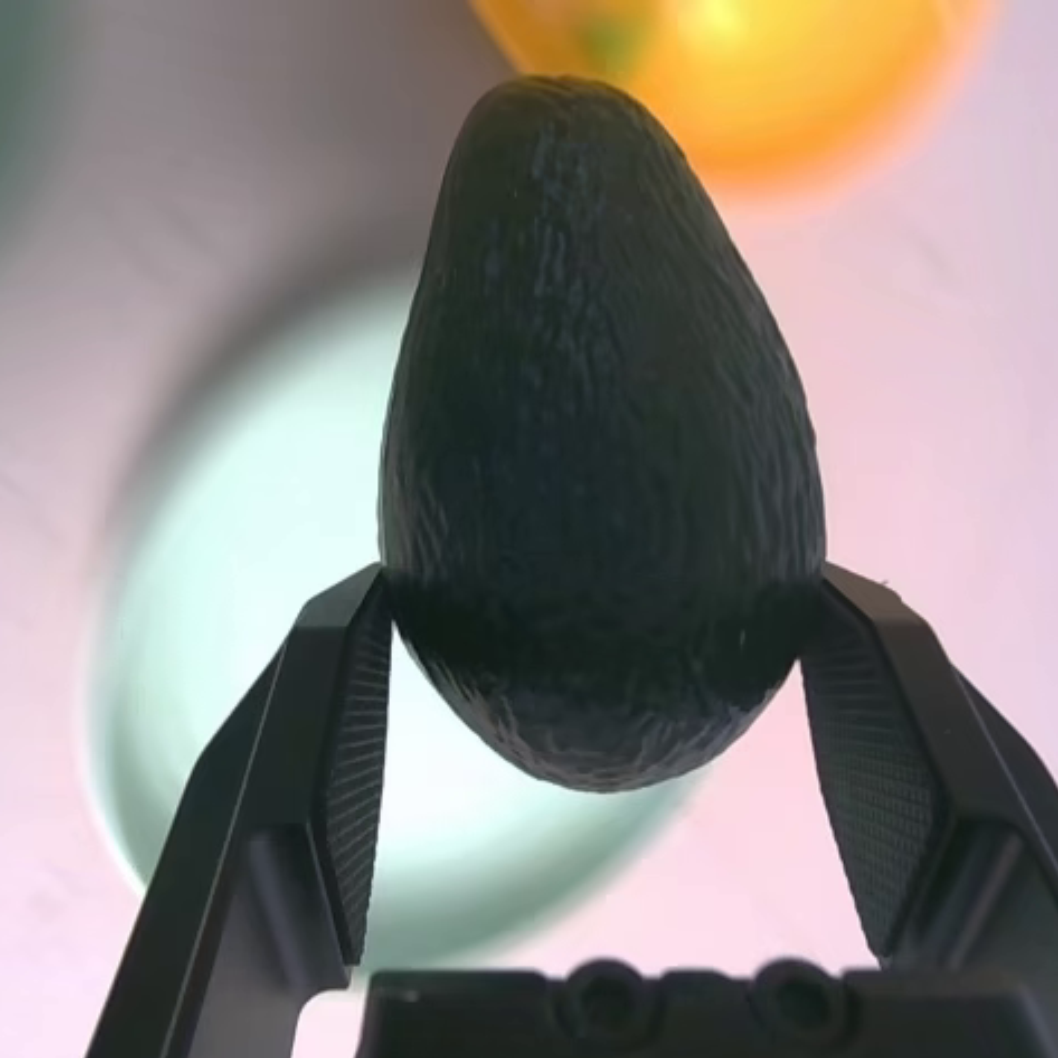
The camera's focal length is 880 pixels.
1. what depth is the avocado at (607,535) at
It's roughly 9.4cm from the lens.
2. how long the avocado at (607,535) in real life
I'd guess 8.8cm.
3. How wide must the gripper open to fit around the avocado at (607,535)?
Close to 5.1cm.
